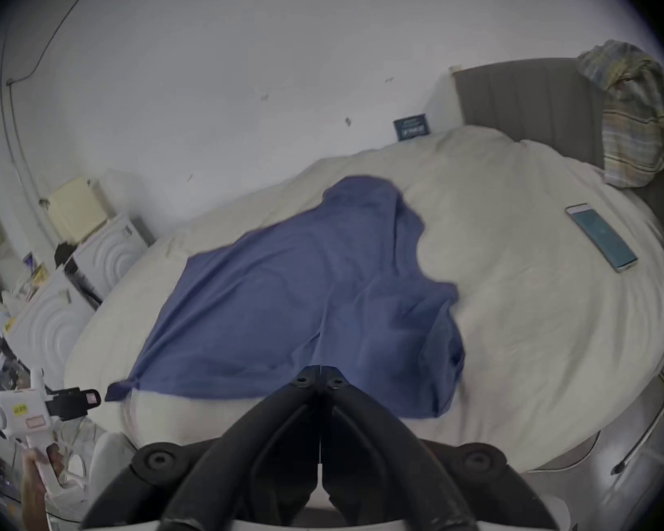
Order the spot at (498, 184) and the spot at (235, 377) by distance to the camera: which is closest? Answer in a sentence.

Of the spot at (498, 184) and the spot at (235, 377), the shallower in depth is the spot at (235, 377).

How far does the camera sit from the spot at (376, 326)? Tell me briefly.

The spot at (376, 326) is at a depth of 9.5 in.

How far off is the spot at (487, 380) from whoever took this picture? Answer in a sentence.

The camera sees the spot at (487, 380) at a depth of 6.7 in.

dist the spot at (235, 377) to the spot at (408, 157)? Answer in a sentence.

Measured point to point, the spot at (235, 377) and the spot at (408, 157) are 30.5 in apart.

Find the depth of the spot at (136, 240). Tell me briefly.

The depth at the spot at (136, 240) is 48.3 in.

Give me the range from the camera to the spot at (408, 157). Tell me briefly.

The depth of the spot at (408, 157) is 27.5 in.

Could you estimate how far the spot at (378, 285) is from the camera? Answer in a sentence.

The spot at (378, 285) has a depth from the camera of 11.7 in.

